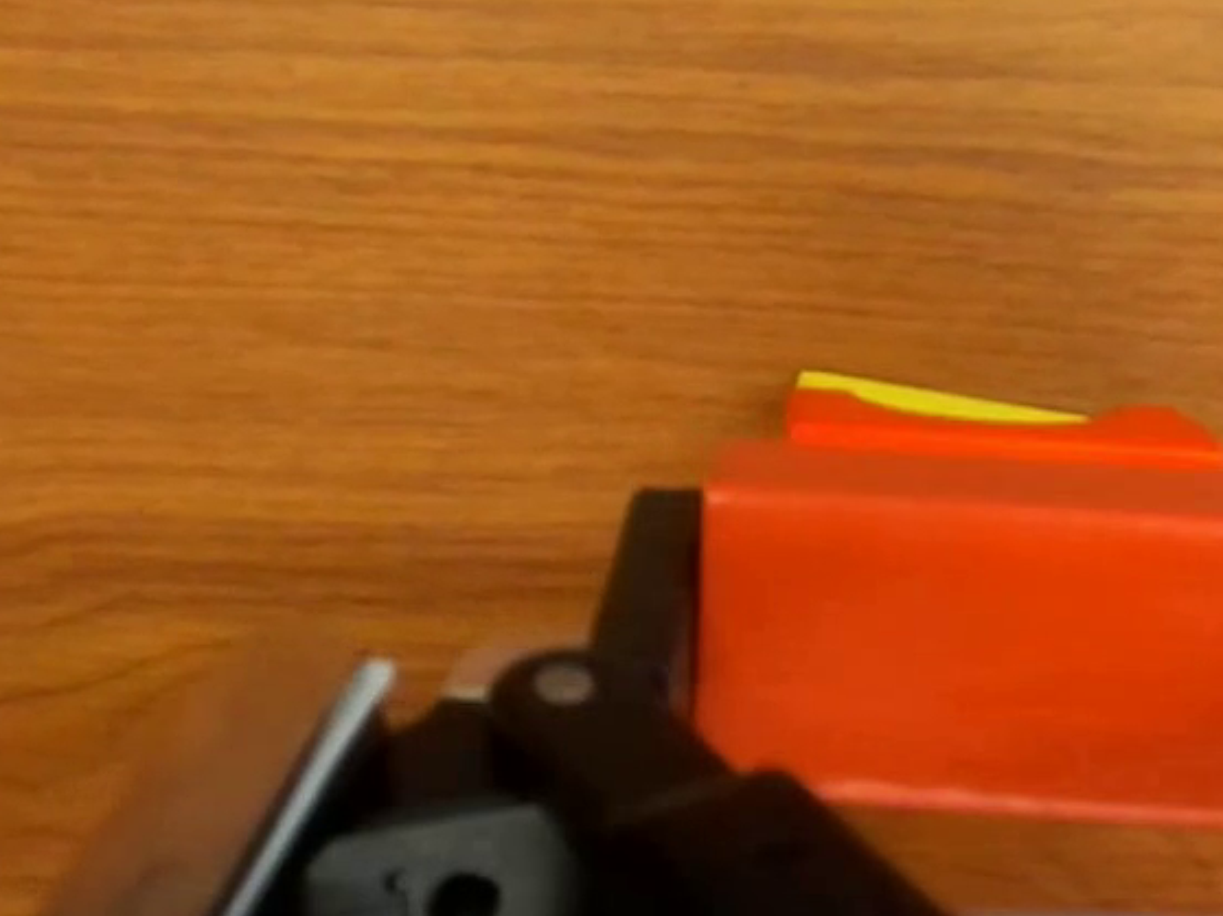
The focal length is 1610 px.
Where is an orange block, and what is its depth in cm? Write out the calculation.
Location: (1015, 634)
Endpoints: (1025, 811), (1049, 461)
Size in pixels = sqrt((1049 - 1025)^2 + (811 - 461)^2) = 351 px
Actual size: about 3.3 cm
Depth = focal length * actual size / size in pixels = 1610 * 3.3 / 351 = 15.1 cm
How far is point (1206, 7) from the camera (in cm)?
27.5
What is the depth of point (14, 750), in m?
0.30
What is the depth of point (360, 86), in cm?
28.0
